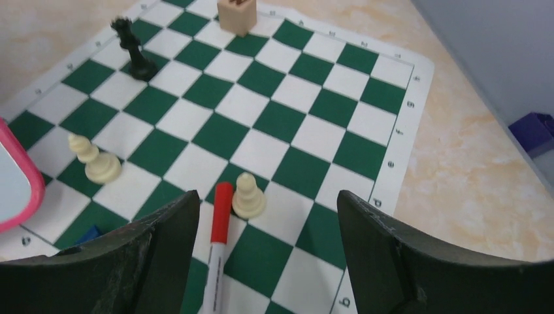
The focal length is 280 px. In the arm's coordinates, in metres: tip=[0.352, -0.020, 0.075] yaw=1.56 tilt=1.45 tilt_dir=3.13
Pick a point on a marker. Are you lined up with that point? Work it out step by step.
Marker: pixel (224, 188)
Going straight down, the gripper lands at: (269, 234)
Error right in the image ≈ -0.032 m
Error up in the image ≈ 0.029 m
Image right, in the arm's axes = (cos(yaw), sin(yaw)) = (cos(1.56), sin(1.56)) = (0.011, 1.000)
Image up, in the arm's axes = (-sin(yaw), cos(yaw)) = (-1.000, 0.011)
Move = error right × image right + error up × image up = -0.032 × (0.011, 1.000) + 0.029 × (-1.000, 0.011) = (-0.029, -0.032) m
Goal = tip + move = (0.352, -0.020) + (-0.029, -0.032) = (0.323, -0.052) m
Length of the move = √((-0.029)² + (-0.032)²) = 0.043 m
Lined up (within 0.02 m)? 0.043 ≥ 0.02, so no
